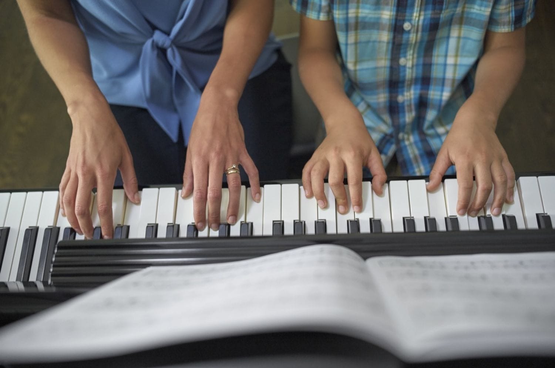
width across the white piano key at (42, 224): 2.3 cm
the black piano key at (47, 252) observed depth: 67.4 cm
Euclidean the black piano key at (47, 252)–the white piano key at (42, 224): 4.1 cm
